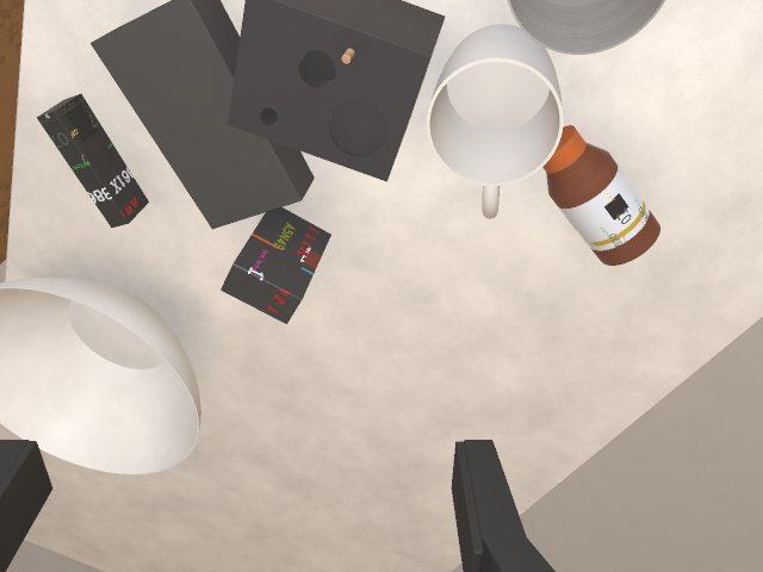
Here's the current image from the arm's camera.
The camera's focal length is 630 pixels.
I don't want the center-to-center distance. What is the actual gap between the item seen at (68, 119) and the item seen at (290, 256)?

94mm

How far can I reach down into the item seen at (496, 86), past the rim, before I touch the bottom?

69mm

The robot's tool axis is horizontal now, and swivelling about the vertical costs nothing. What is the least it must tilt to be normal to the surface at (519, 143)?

3°

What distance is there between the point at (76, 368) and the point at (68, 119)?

288mm

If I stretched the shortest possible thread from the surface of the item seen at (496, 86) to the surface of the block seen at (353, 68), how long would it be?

8mm

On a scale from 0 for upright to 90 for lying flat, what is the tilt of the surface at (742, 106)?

90°

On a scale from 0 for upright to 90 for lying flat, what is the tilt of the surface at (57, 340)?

46°

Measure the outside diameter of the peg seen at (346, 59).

5mm

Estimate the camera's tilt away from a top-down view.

39°

